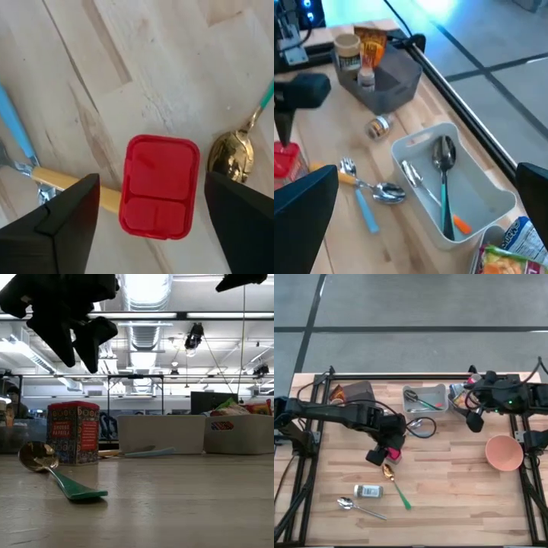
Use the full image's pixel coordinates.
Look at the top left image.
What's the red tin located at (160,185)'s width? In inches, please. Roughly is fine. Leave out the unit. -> 2
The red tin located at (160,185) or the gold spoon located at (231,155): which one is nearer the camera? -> red tin
